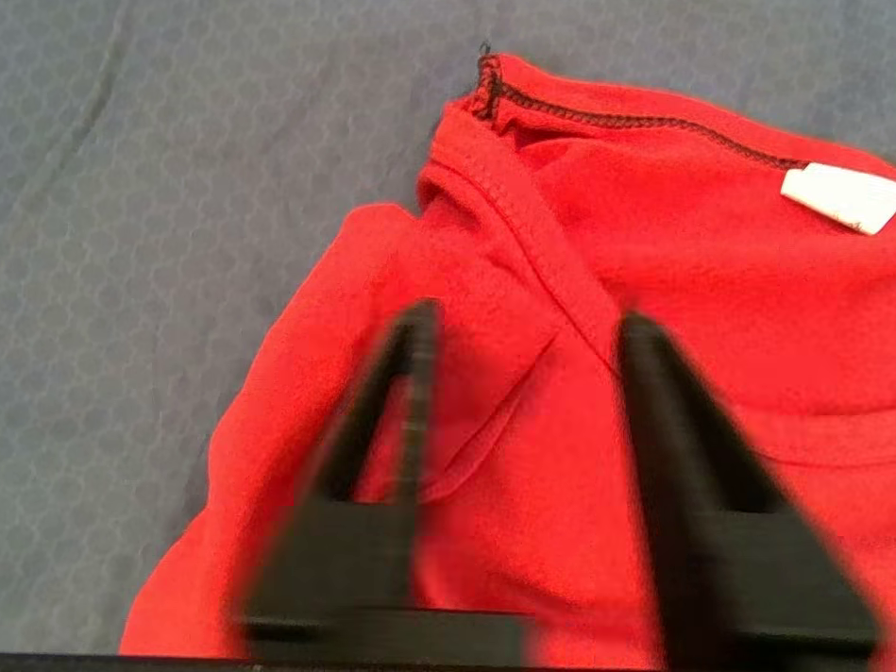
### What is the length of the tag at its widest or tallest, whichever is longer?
3.0 cm.

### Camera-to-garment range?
16.5 cm.

